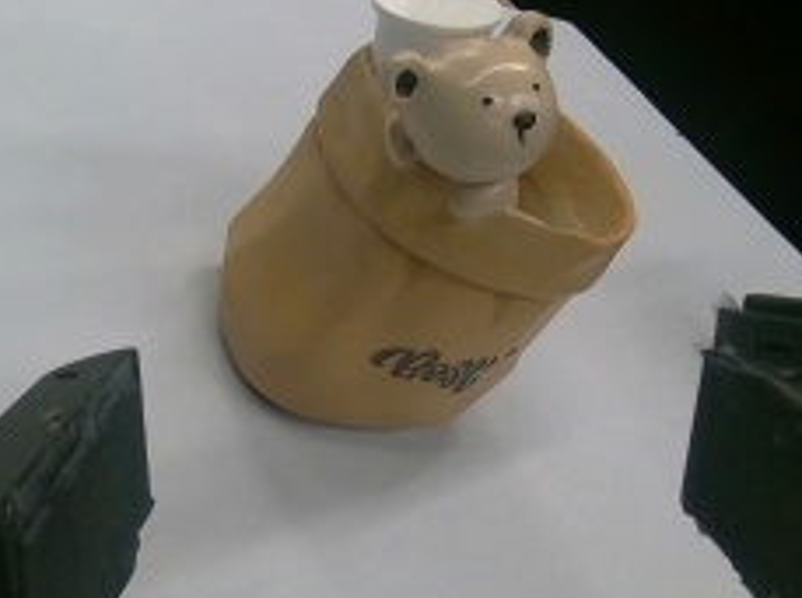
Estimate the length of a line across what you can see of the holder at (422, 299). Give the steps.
True size ≈ 9.9 cm
Opposite edges: (313, 417), (552, 35)
Apparent size = sqrt((552 - 313)^2 + (417 - 35)^2) = 451 px
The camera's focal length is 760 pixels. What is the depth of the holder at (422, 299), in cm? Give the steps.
Distance from the camera = focal length * true size / apparent size = 760 * 9.9 / 451 = 16.7 cm
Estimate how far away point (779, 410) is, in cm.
8.6
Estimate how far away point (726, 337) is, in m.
0.316
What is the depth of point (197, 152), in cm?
25.0
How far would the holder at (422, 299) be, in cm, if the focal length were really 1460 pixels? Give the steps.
Distance from the camera = focal length * true size / apparent size = 1460 * 9.9 / 451 = 32.0 cm
